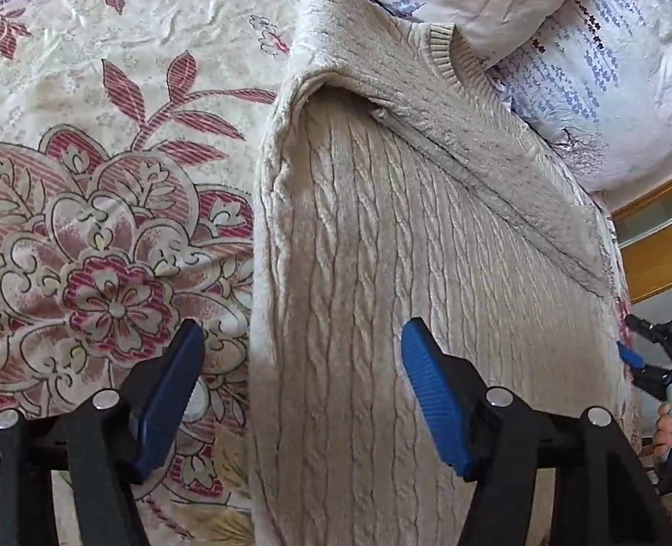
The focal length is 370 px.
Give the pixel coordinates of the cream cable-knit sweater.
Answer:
(368, 234)

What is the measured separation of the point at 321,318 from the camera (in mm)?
141

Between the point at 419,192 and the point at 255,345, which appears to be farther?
the point at 419,192

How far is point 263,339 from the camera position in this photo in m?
0.124

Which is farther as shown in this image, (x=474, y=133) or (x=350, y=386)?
(x=474, y=133)

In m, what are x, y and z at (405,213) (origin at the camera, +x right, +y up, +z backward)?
(0.038, 0.031, -0.193)

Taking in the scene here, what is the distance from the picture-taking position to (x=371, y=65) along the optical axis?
0.200 meters

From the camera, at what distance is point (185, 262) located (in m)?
0.119

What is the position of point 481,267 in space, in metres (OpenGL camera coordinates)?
(0.095, 0.002, -0.228)

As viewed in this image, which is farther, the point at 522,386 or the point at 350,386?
the point at 522,386

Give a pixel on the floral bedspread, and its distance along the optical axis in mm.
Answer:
(26,156), 90 mm

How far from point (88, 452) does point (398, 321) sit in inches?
5.47

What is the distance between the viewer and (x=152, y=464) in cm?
6.5

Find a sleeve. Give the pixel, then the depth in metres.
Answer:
[500, 162], 0.264 metres

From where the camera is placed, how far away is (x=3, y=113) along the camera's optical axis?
8.6 cm

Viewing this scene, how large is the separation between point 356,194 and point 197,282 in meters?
0.088

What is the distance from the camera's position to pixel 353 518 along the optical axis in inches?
4.85

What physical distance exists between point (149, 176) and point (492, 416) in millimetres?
133

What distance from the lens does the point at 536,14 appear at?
26.9 centimetres

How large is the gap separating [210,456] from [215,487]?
1.1 centimetres
